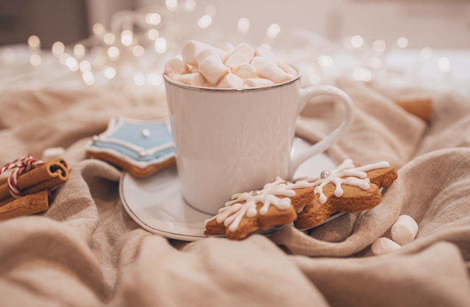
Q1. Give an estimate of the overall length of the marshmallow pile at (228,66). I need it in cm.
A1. 7.7 centimetres

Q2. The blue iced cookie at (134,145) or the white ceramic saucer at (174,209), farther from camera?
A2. the blue iced cookie

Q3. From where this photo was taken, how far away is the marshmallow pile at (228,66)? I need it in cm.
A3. 28.1 centimetres

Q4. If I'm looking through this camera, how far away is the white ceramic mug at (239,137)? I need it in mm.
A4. 278 millimetres

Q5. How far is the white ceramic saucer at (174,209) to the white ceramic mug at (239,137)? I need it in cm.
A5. 6.7 centimetres

